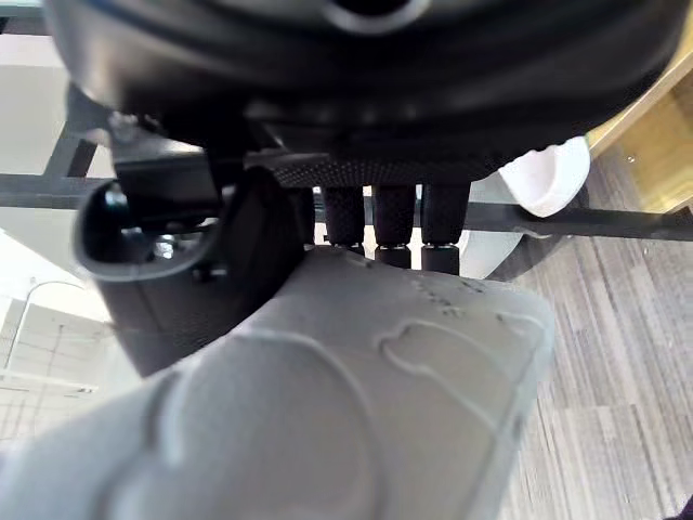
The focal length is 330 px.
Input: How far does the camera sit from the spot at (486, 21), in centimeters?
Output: 4.1
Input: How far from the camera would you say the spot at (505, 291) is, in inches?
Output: 3.9
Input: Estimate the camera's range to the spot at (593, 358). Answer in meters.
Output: 0.760
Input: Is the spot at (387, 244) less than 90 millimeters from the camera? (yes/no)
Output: no
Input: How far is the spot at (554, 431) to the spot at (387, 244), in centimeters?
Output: 99.9
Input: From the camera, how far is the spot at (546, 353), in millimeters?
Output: 90
